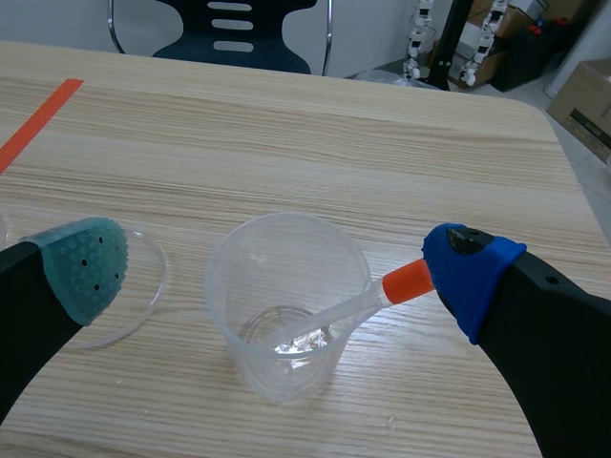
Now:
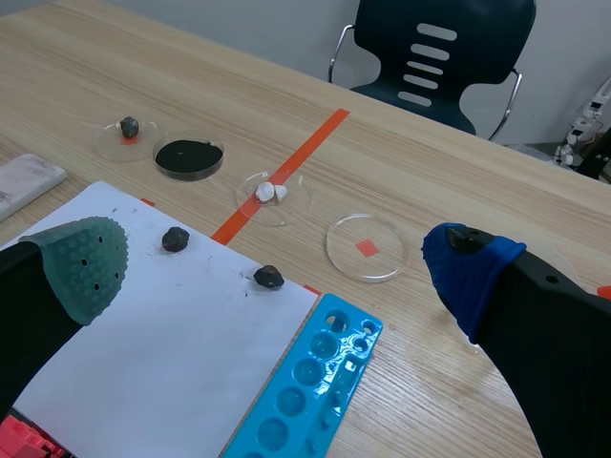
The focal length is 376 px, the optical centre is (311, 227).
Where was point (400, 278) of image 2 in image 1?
[154, 317]
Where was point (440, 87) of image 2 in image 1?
[256, 25]
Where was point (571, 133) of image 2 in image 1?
[411, 45]
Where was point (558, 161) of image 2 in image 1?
[408, 77]
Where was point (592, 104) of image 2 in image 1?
[420, 11]
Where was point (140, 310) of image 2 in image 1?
out of view
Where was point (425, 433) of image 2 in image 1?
out of view
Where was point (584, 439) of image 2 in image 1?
on the gripper
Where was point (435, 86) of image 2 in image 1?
[250, 26]
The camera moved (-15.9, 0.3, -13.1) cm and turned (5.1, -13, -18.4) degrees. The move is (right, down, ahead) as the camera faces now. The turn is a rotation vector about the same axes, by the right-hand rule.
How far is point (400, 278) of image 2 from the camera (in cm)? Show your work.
In image 1: (154, 317)
Lens distortion: small
Corrected for the turn = (154, 317) rotated by (-5.1, 13, 18.4) degrees = (220, 306)
Disparity in x = 220 - 400 = -180 px
Pixels from centre = 220 - 311 = -91 px
Depth = (focal length * move right - pixels from centre * move ahead) / disparity = (376 * (-15.9) - (-91) * (-13.1)) / (-180) = (-5978.4 - 1192.1) / (-180) = -7170.5 / (-180) = 39.8 cm
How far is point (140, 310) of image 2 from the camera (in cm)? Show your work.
In image 1: out of view, so can't triangulate
Depth by eye: about 34.4 cm
